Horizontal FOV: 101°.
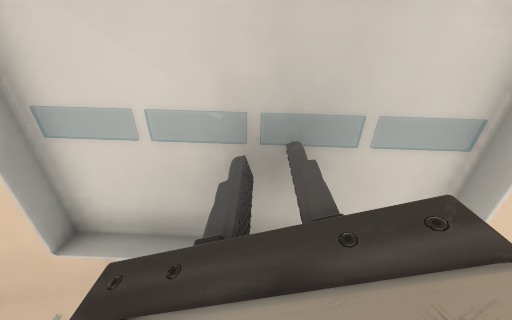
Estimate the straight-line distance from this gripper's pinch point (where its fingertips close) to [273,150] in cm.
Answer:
2.0

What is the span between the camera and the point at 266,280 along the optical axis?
52 mm

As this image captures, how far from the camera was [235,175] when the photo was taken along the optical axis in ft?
0.420

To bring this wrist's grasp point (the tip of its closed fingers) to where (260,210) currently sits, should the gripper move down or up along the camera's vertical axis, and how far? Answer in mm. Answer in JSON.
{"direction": "down", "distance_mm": 47}

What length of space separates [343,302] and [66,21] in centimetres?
19.8

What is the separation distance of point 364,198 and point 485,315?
6.52 inches

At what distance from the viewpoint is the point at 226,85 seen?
147mm

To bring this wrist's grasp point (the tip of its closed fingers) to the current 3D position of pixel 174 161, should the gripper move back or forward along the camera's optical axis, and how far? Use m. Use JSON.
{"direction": "forward", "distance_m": 0.025}

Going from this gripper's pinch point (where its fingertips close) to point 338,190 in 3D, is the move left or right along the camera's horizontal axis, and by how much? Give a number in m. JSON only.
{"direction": "right", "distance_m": 0.063}

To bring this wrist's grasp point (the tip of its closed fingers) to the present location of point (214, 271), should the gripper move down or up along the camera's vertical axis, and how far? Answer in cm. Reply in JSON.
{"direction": "down", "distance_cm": 3.0}

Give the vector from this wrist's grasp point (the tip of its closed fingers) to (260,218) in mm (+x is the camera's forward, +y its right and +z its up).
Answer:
(53, -5, -55)

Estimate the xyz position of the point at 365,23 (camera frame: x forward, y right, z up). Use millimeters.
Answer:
(127, 65, 81)

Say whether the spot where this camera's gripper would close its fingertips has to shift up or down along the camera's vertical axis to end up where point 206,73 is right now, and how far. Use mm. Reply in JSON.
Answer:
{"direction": "up", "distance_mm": 59}

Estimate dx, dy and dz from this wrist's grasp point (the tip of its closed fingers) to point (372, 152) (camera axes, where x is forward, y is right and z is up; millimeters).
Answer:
(15, 82, 7)

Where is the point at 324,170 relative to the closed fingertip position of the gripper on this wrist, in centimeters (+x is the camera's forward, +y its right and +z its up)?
(2.5, 4.8, -0.8)

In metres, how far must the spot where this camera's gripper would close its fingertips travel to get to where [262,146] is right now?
0.020

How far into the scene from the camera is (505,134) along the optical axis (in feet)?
0.481

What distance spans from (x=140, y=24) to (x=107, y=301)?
14.5 cm

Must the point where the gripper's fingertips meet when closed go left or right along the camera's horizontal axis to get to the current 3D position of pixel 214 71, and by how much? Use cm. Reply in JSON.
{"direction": "left", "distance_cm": 3.7}

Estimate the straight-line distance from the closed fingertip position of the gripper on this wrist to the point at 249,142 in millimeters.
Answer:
25
